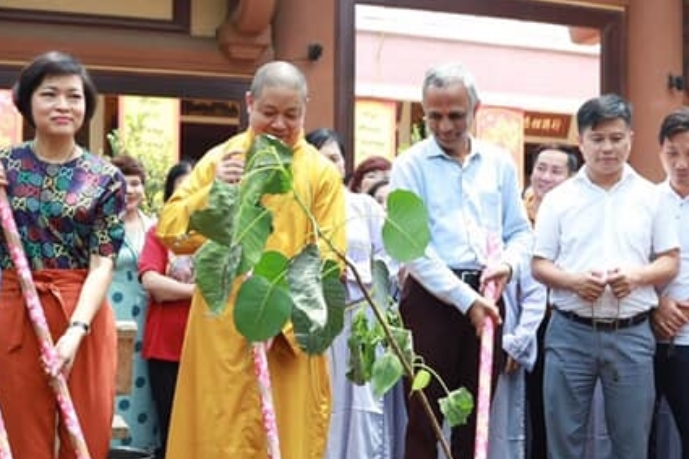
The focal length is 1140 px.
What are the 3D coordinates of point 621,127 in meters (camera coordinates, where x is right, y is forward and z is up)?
(1.04, 4.33, 0.38)

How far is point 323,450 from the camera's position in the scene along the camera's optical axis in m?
3.80

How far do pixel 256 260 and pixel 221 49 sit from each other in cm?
526

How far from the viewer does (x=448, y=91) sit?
422 centimetres

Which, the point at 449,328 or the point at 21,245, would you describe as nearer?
the point at 21,245

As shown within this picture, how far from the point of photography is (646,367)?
421 cm

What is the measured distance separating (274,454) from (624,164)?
1821 millimetres

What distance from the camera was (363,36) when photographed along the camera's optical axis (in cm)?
1625

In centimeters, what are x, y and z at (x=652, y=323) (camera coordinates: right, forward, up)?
(118, 437, -36)

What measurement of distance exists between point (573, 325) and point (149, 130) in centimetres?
1114

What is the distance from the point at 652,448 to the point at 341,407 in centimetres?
129

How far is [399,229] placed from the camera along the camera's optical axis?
1.84 metres

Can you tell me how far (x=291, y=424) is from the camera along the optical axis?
12.3 ft

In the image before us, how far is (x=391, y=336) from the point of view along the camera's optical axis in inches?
76.7

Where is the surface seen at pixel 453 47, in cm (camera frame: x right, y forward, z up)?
(159, 1702, 265)

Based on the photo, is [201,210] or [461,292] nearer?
[201,210]

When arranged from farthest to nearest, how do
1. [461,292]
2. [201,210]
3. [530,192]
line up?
1. [530,192]
2. [461,292]
3. [201,210]

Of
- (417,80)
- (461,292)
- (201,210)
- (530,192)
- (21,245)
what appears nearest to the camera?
(201,210)

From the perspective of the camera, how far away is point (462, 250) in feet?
13.9

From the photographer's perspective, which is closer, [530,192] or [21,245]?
[21,245]

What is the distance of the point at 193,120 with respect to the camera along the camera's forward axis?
15.5 m

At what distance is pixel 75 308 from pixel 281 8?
3.60 meters

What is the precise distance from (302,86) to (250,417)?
42.5 inches
